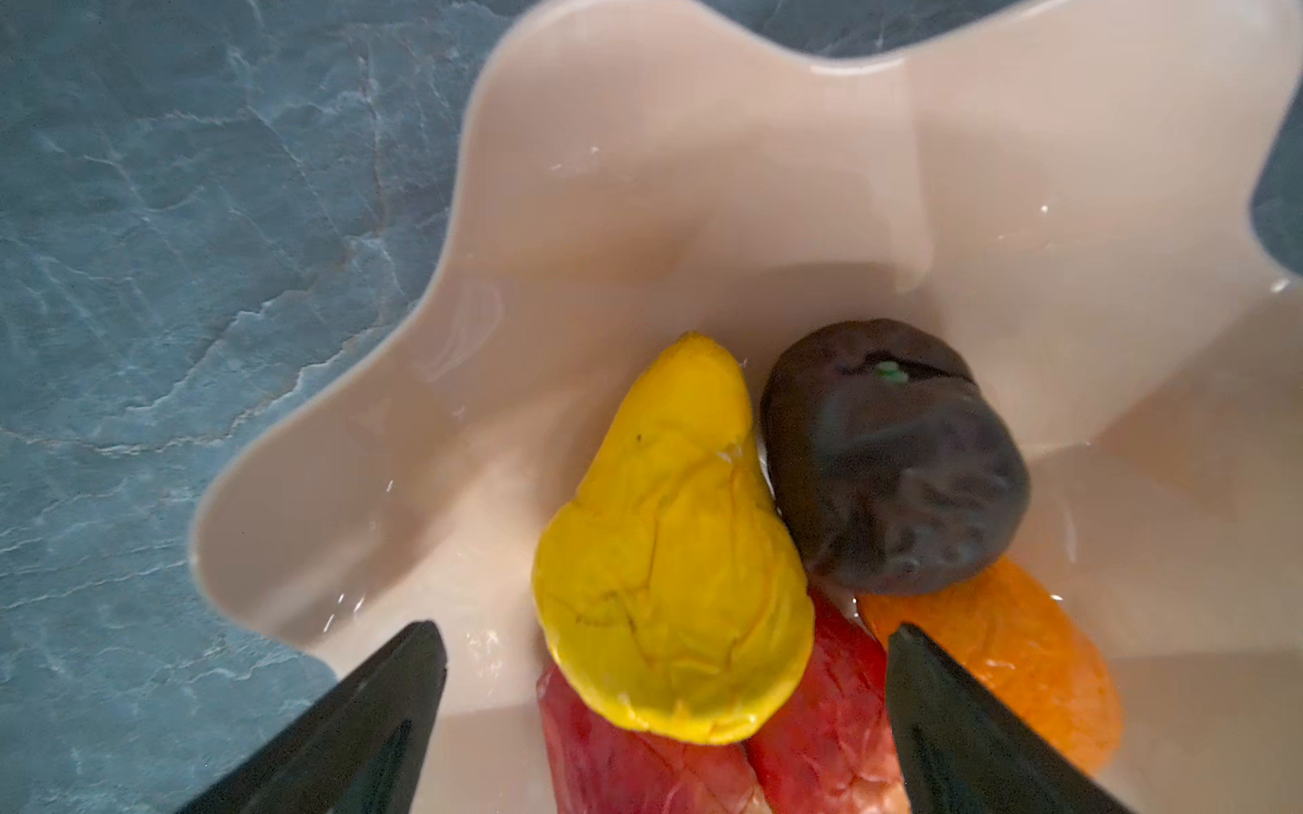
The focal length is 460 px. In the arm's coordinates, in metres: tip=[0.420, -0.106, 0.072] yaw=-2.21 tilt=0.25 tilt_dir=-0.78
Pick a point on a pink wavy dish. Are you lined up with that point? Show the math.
Pink wavy dish: pixel (997, 184)
Where the gripper would land: (656, 657)
Error right in the picture ≈ 0.068 m
Error up in the picture ≈ 0.088 m
Picture right, in the arm's axes = (cos(yaw), sin(yaw)) = (cos(-2.21), sin(-2.21)) = (-0.597, -0.803)
Picture up, in the arm's axes = (-sin(yaw), cos(yaw)) = (0.803, -0.597)
Move = error right × picture right + error up × picture up = 0.068 × (-0.597, -0.803) + 0.088 × (0.803, -0.597) = (0.030, -0.107) m
Goal = tip + move = (0.420, -0.106) + (0.030, -0.107) = (0.450, -0.213) m
Distance to move = √(0.030² + (-0.107)²) = 0.111 m
Lined up (within 0.02 m)? 0.111 ≥ 0.02, so no
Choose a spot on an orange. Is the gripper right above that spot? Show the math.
Orange: pixel (997, 620)
Where the gripper would land: (656, 657)
Error right in the picture ≈ 0.078 m
Error up in the picture ≈ 0.001 m
Picture right, in the arm's axes = (cos(yaw), sin(yaw)) = (cos(-2.21), sin(-2.21)) = (-0.597, -0.803)
Picture up, in the arm's axes = (-sin(yaw), cos(yaw)) = (0.803, -0.597)
Move = error right × picture right + error up × picture up = 0.078 × (-0.597, -0.803) + 0.001 × (0.803, -0.597) = (-0.046, -0.063) m
Goal = tip + move = (0.420, -0.106) + (-0.046, -0.063) = (0.374, -0.169) m
Distance to move = √((-0.046)² + (-0.063)²) = 0.078 m
Lined up (within 0.02 m)? 0.078 ≥ 0.02, so no
